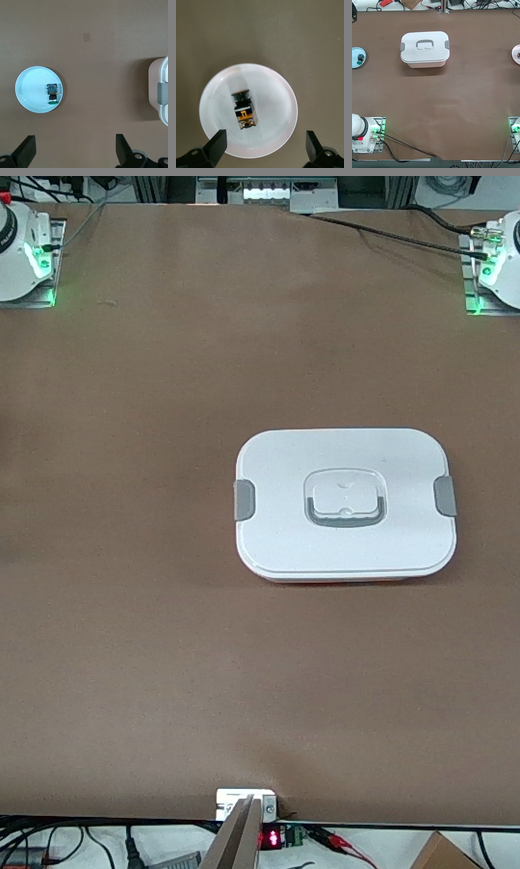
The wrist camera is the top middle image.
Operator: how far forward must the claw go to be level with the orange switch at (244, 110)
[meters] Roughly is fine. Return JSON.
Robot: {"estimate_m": 0.08}
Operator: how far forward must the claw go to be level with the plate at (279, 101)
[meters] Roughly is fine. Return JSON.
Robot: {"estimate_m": 0.11}
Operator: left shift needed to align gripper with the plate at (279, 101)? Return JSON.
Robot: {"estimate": false}
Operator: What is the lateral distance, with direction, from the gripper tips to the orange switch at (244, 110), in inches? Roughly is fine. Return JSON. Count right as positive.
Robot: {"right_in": -2}
